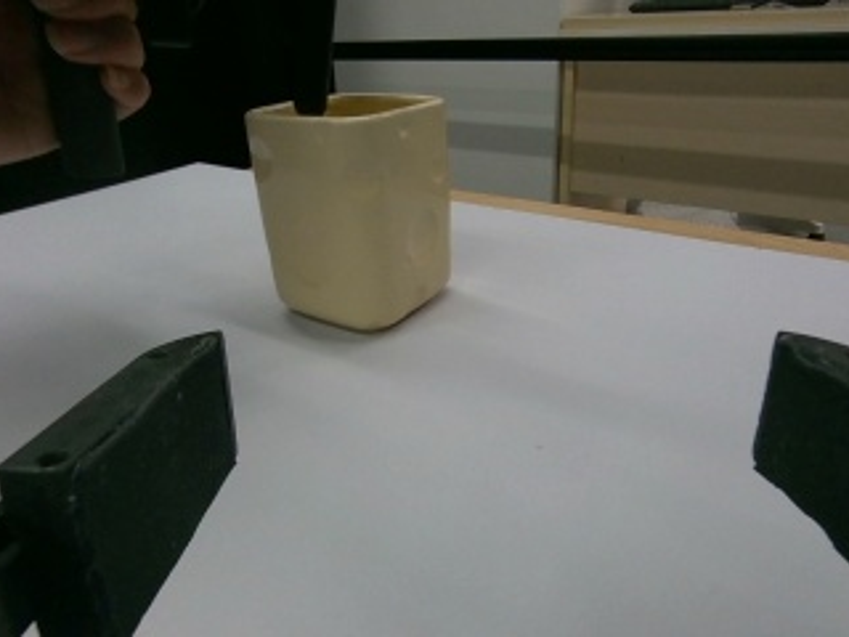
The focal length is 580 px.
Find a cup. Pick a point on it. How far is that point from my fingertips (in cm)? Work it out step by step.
Where the fingertips would meet: pixel (487, 351), depth ≈ 11.2 cm
Cup: pixel (351, 168), depth ≈ 25.7 cm
Forward = object depth − fingertip depth = 25.7 − 11.2 = 14.5 cm
Right of the fingertips ≈ -4.9 cm
Down from the fingertips ≈ -7.3 cm
Straight-line distance = √(forward² + right² + down²) = √(14.5² + (-4.9)² + (-7.3)²) = 17.0 cm
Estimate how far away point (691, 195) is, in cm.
140.2
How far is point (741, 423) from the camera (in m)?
0.229
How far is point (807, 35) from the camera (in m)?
0.892
